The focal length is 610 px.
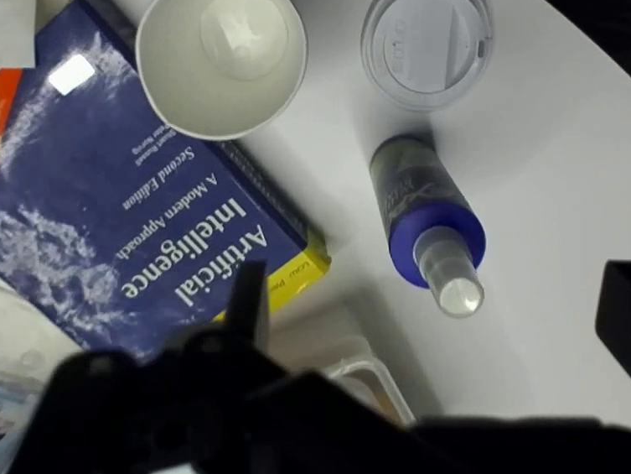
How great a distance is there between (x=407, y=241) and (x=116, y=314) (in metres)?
0.24

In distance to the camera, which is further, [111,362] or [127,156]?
[127,156]

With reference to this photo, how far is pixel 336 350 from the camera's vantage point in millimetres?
426

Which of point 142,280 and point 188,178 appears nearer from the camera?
point 188,178

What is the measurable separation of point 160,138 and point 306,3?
0.13m

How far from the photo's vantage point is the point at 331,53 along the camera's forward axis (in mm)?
404

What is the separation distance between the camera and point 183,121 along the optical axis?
320 millimetres

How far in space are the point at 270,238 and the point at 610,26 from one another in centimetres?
98.3

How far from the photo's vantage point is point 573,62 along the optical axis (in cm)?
41.3

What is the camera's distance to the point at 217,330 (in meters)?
0.12

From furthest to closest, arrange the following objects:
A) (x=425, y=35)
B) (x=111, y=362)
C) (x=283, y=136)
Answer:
(x=283, y=136)
(x=425, y=35)
(x=111, y=362)

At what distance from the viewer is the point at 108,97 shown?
380mm

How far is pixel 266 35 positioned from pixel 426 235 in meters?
0.18

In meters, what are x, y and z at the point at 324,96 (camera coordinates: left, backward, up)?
(-0.006, -0.415, 0.096)

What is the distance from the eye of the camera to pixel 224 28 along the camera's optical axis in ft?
1.29

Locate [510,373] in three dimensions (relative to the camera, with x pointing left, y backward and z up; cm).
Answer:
(-16.4, -52.2, -11.5)

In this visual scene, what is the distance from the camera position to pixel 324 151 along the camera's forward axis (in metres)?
0.43

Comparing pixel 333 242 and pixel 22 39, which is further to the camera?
pixel 333 242

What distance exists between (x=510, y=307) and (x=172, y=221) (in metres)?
0.27

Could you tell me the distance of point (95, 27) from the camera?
365mm

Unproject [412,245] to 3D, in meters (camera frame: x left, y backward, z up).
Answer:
(-0.048, -0.306, -0.004)

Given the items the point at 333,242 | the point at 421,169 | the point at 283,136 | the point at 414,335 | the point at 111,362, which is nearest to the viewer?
the point at 111,362

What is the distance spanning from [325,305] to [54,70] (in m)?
0.26
